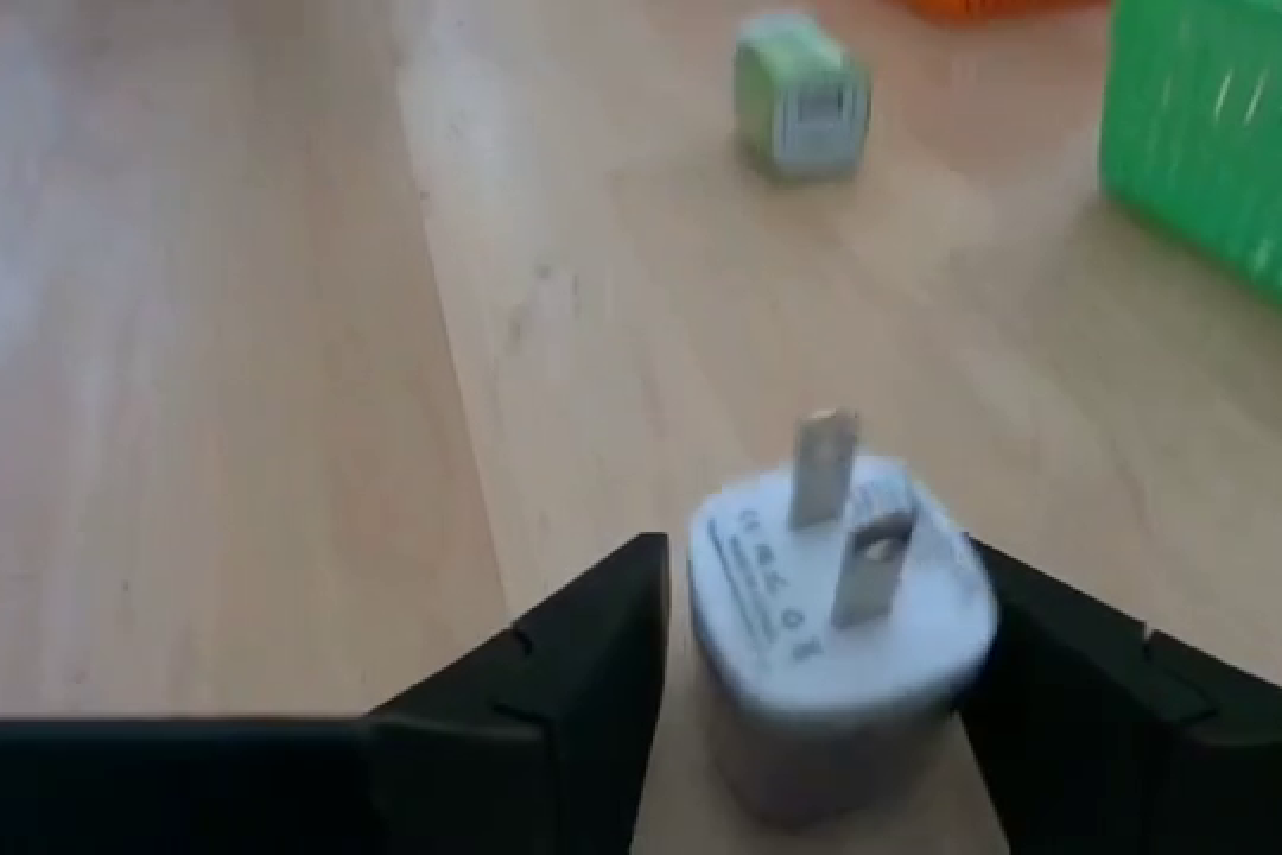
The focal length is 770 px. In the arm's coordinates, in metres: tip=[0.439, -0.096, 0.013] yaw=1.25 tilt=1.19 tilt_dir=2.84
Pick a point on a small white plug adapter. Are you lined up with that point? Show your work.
Small white plug adapter: at (839, 623)
Going straight down, the gripper lands at: (796, 615)
Offset right in the image ≈ 0.002 m
Offset up in the image ≈ -0.025 m
Image right, in the arm's axes = (cos(yaw), sin(yaw)) = (cos(1.25), sin(1.25)) = (0.315, 0.949)
Image up, in the arm's axes = (-sin(yaw), cos(yaw)) = (-0.949, 0.315)
Move = offset right × image right + offset up × image up = 0.002 × (0.315, 0.949) + (-0.025) × (-0.949, 0.315) = (0.024, -0.006) m
Target = tip + move = (0.439, -0.096) + (0.024, -0.006) = (0.463, -0.102) m
Distance to move = √(0.024² + (-0.006)²) = 0.025 m
Lined up (within 0.02 m)? 0.025 ≥ 0.02, so no
